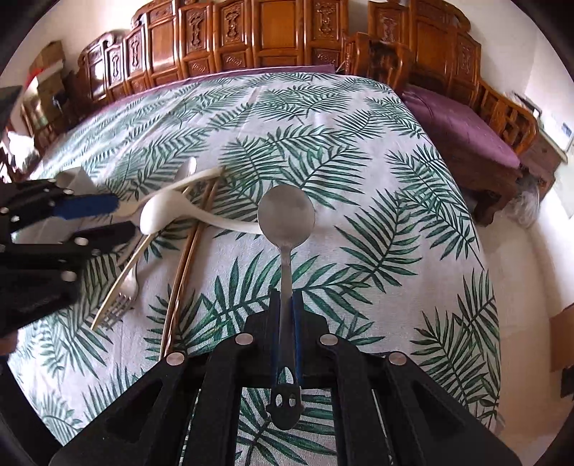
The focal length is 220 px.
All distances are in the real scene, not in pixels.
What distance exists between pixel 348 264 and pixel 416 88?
108.1 cm

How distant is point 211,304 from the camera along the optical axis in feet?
0.51

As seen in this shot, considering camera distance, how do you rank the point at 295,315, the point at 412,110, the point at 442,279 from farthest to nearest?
1. the point at 412,110
2. the point at 442,279
3. the point at 295,315

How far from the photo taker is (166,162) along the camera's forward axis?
10.01 inches

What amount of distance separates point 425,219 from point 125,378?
30.9cm

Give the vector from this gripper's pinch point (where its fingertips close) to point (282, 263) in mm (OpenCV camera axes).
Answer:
(-3, -23, 12)

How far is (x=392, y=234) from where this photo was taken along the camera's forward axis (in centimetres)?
18.1

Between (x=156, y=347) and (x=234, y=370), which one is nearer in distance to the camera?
(x=234, y=370)

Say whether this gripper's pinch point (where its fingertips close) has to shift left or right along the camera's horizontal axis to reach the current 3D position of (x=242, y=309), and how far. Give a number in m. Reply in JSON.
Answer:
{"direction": "left", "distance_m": 0.032}

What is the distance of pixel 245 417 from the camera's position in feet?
0.36

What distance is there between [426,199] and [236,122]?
0.923ft

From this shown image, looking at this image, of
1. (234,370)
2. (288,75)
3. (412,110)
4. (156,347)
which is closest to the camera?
(234,370)

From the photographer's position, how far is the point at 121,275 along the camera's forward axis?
14.9cm

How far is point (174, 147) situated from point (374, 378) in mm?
341

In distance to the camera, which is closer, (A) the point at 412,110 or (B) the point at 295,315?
(B) the point at 295,315

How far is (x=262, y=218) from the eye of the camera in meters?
0.16

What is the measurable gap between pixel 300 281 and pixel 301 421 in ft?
0.34

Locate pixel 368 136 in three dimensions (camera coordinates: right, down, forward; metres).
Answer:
(0.116, -0.148, 0.269)

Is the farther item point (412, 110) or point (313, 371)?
point (412, 110)

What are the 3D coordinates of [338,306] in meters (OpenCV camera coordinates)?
(0.038, 0.046, 0.150)

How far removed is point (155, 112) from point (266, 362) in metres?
0.55

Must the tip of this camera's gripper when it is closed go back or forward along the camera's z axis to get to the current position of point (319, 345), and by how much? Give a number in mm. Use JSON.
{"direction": "back", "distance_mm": 53}

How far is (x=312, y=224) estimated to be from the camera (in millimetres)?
161

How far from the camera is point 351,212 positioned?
196 millimetres

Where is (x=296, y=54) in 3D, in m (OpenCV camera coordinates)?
(0.052, -0.944, 0.815)

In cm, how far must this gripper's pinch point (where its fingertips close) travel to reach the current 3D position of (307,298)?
3.0

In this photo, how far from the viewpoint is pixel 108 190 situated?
0.24 meters
